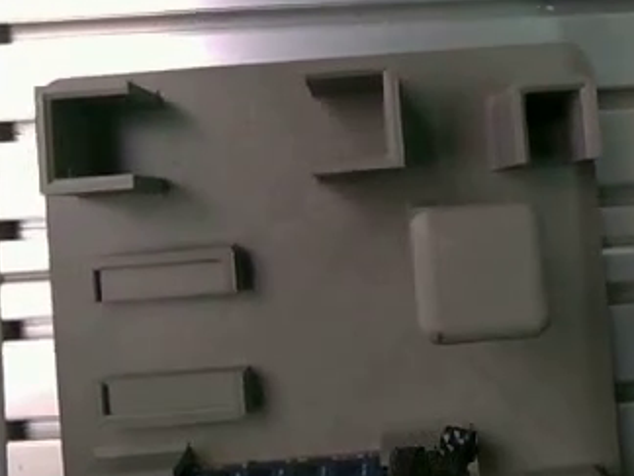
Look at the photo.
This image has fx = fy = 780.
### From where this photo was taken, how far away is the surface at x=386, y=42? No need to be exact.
12 inches

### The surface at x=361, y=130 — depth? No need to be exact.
12 inches

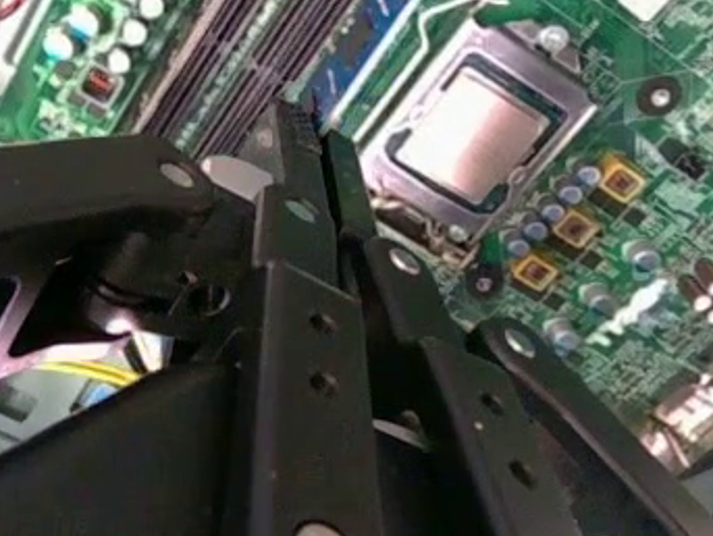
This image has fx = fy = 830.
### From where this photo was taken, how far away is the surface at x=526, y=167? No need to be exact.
9 inches

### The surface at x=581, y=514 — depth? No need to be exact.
4 inches

